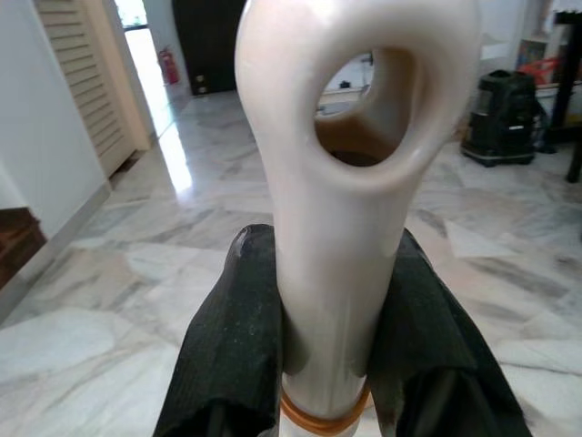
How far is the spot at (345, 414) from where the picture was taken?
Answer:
8.8 cm
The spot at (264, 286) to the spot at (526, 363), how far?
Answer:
108.1 cm
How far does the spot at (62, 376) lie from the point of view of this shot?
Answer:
103.1 cm
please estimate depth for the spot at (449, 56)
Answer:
6.2 cm
